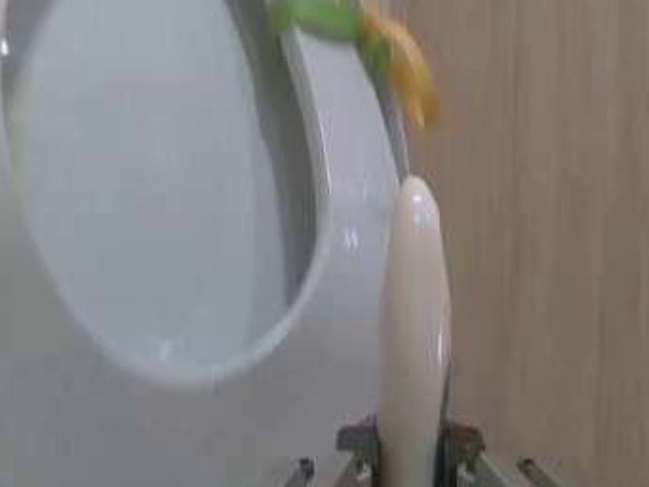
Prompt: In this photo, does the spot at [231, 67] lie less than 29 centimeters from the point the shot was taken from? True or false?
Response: false

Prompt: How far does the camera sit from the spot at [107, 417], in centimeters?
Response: 33.4 centimeters

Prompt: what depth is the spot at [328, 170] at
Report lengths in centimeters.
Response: 43.6 centimeters

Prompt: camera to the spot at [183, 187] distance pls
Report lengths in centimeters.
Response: 44.3 centimeters

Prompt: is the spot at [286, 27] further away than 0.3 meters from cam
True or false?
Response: true

